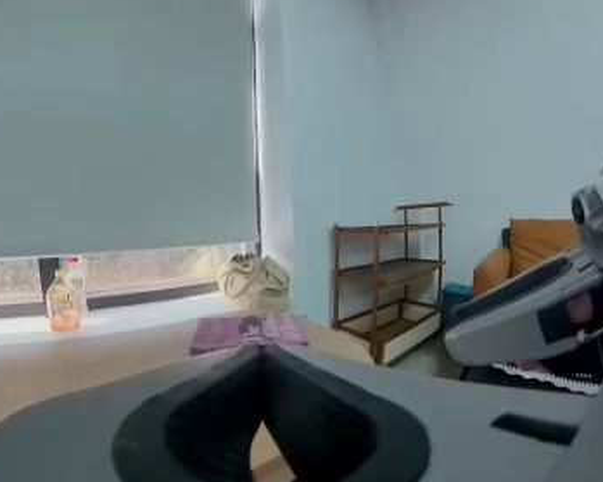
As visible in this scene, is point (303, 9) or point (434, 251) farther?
point (434, 251)

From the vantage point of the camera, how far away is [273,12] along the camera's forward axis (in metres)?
1.055

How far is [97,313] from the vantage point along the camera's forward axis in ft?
2.615

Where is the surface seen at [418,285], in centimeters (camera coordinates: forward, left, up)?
(171.3, -78.3, -30.1)

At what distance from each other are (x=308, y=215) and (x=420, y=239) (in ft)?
3.106

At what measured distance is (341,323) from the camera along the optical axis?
1.376 meters

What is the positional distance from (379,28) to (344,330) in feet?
7.155

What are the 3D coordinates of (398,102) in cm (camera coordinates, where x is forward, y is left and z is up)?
(172.1, -72.5, 97.4)

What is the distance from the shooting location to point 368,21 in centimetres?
159.7

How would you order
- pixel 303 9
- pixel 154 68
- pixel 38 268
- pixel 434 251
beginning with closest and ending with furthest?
pixel 38 268
pixel 154 68
pixel 303 9
pixel 434 251

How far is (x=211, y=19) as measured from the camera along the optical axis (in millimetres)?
976

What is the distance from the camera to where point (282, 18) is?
1048 mm

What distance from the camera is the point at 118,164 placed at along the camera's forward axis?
786mm

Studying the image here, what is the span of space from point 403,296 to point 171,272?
4.839 ft

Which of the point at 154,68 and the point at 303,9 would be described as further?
the point at 303,9

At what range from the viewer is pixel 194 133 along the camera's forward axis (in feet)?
3.230

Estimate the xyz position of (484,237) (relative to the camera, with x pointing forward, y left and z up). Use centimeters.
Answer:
(147.7, -111.5, 0.5)

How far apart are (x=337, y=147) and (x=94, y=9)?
1309 mm

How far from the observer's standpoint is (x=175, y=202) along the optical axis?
957mm

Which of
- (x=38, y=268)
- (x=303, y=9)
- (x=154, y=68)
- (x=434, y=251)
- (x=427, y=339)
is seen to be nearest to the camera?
(x=38, y=268)

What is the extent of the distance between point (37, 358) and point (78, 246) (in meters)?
0.477

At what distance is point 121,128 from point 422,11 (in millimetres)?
2121

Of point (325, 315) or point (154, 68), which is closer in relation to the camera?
point (154, 68)
